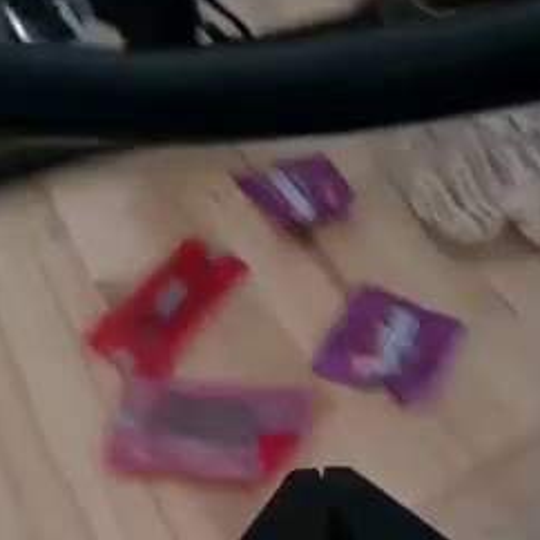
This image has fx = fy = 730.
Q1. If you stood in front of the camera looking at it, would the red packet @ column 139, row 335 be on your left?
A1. no

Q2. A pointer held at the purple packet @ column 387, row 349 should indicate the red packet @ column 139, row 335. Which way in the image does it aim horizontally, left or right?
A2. left

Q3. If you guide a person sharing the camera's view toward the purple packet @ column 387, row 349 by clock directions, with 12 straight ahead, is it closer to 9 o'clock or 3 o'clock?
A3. 3 o'clock

